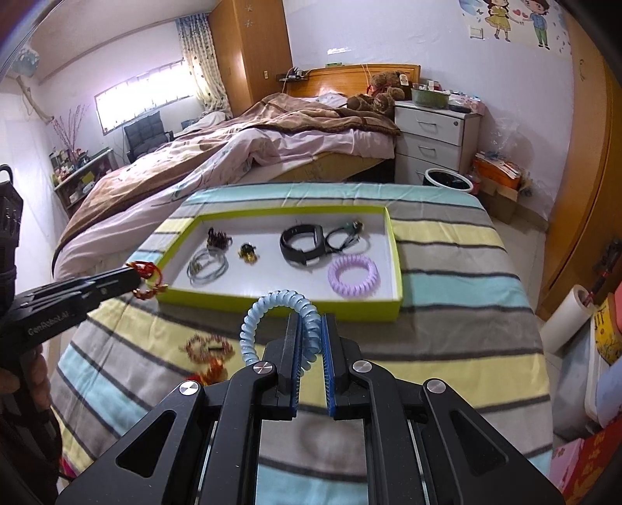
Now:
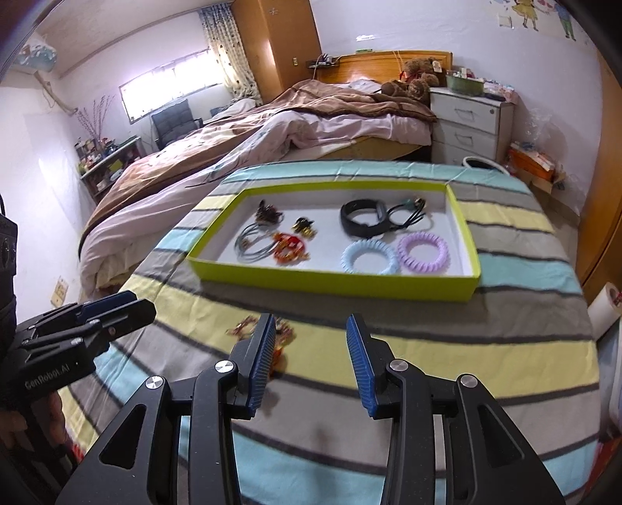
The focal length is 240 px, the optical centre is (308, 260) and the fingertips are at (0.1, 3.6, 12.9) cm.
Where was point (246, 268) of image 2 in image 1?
[196, 291]
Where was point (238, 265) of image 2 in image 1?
[189, 288]
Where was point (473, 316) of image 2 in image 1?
[400, 335]
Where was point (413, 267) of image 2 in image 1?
[340, 290]
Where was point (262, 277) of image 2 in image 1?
[209, 300]
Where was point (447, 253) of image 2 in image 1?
[376, 275]
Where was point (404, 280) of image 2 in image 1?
[331, 303]
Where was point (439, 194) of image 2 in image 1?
[378, 216]
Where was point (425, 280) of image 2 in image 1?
[350, 304]
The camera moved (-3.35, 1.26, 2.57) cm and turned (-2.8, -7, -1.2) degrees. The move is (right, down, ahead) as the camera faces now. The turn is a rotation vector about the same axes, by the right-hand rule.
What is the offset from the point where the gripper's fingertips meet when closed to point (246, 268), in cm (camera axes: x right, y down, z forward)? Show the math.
Same point in image 1: (196, 291)
Lens distortion: too large to triangulate
Depth by eye ≈ 20.9 cm
Right of the camera ≈ -5.6 cm
Down from the camera ≈ 0.7 cm
From the fingertips = (right, down, depth) - fingertips = (-5.6, 0.7, 20.9) - (0.1, 3.6, 12.9) = (-5.7, -2.9, 8.0) cm
Between the fingers? no
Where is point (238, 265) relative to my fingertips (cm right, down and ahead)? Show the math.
Same point in image 1: (189, 288)
Lens distortion: too large to triangulate
Depth by eye ≈ 21.0 cm
Right of the camera ≈ -6.4 cm
Down from the camera ≈ 0.4 cm
From the fingertips = (right, down, depth) - fingertips = (-6.4, 0.4, 21.0) - (0.1, 3.6, 12.9) = (-6.5, -3.2, 8.1) cm
Between the fingers? no
